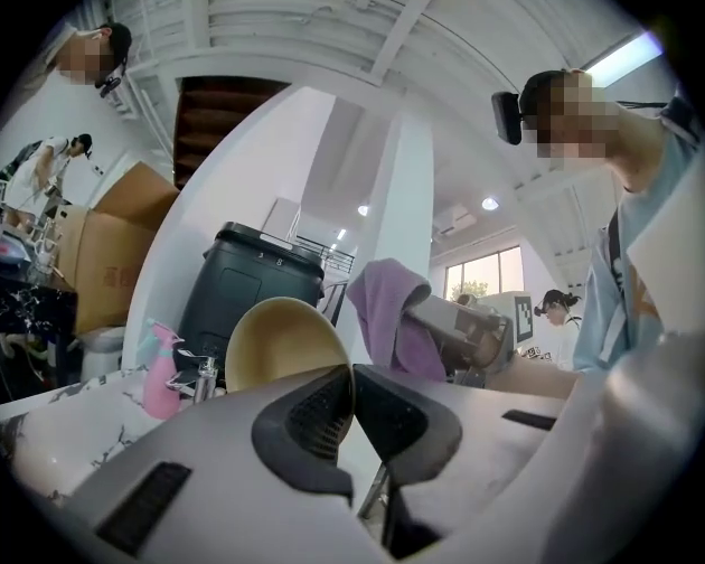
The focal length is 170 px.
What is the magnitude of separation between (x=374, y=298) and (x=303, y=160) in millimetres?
2683

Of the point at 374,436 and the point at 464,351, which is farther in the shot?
the point at 464,351

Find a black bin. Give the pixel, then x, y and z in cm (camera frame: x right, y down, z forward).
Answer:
(248, 287), at (-39.5, 1.9, 58.7)

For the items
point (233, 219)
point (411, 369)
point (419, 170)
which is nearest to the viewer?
point (411, 369)

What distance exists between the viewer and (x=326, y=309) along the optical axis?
1067mm

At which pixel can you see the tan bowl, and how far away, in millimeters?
(279, 342), 125 millimeters

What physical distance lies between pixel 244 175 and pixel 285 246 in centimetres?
69.7

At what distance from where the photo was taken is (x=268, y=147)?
3.078 feet

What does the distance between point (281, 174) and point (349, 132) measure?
6.858 ft

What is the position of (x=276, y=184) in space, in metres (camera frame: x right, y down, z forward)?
(-0.753, -0.986, 1.477)

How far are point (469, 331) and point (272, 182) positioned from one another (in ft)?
5.798

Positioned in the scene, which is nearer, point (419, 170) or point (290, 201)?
point (419, 170)

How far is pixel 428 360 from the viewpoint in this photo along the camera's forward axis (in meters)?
0.137

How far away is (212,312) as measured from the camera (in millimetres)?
512

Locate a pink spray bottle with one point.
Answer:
(162, 372)

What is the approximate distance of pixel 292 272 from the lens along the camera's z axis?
0.683 m

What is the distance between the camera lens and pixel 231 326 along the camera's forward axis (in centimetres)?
53.5

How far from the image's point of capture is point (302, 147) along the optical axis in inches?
67.04

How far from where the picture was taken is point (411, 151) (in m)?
0.672

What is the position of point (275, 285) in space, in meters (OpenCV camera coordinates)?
(-0.304, 0.015, 0.638)
